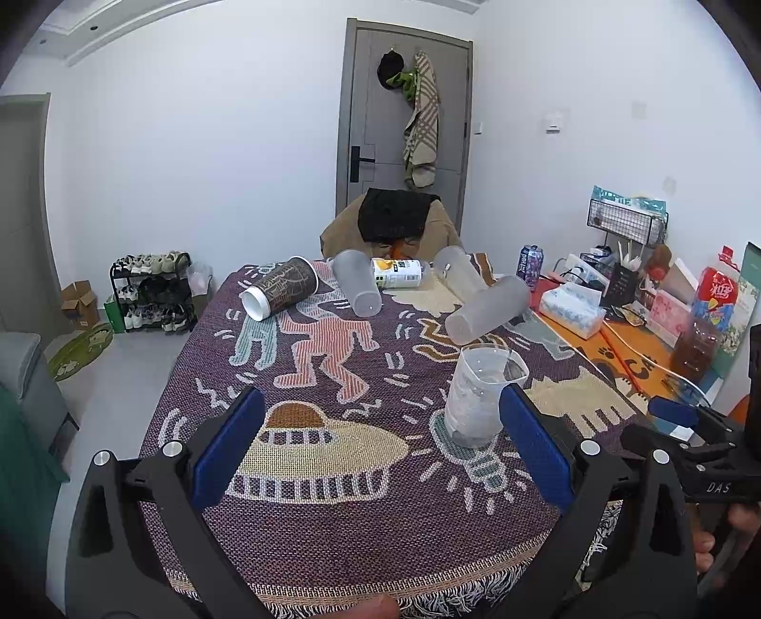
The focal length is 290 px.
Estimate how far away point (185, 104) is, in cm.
121.0
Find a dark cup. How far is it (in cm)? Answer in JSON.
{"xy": [281, 293], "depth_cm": 50.2}
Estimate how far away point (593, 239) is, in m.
0.925
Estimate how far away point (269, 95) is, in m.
1.367
